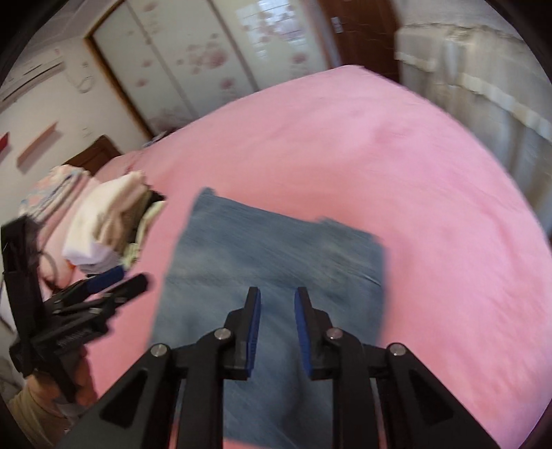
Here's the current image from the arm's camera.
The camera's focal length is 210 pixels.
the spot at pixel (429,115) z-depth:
334 mm
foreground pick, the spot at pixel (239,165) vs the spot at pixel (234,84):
the spot at pixel (239,165)
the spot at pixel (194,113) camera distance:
1755 mm
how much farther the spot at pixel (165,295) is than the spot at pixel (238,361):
170 mm
